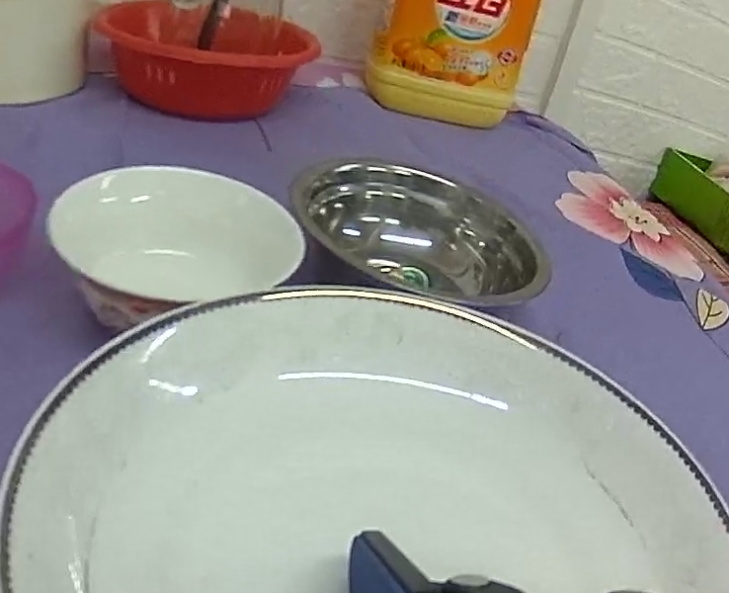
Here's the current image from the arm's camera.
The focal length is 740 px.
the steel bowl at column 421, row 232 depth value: 43.5 cm
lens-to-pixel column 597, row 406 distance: 20.2 cm
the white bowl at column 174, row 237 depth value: 35.8 cm
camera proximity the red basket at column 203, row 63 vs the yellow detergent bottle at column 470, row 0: the red basket
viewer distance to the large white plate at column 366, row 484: 18.1 cm
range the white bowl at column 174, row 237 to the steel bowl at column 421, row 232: 14.9 cm
